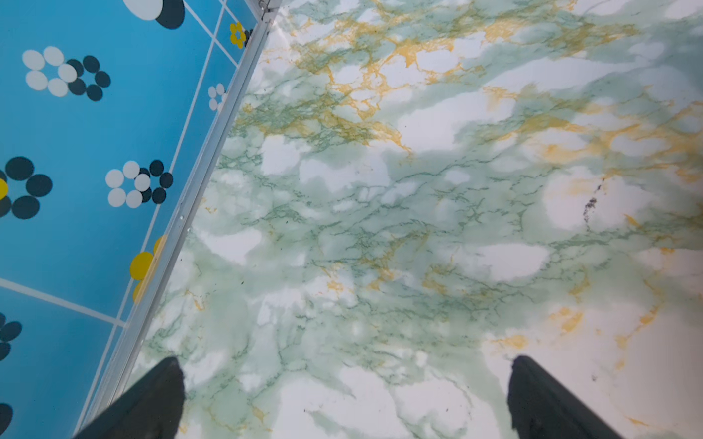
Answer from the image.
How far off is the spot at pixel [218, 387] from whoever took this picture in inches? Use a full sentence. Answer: The depth of the spot at pixel [218, 387] is 10.1 inches.
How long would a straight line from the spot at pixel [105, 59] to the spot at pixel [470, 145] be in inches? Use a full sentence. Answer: The actual distance between the spot at pixel [105, 59] and the spot at pixel [470, 145] is close to 12.6 inches.
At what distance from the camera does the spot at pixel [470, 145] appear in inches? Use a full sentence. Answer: From the viewpoint of this photo, the spot at pixel [470, 145] is 10.2 inches away.
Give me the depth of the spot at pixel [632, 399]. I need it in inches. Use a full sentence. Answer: The spot at pixel [632, 399] is at a depth of 7.4 inches.
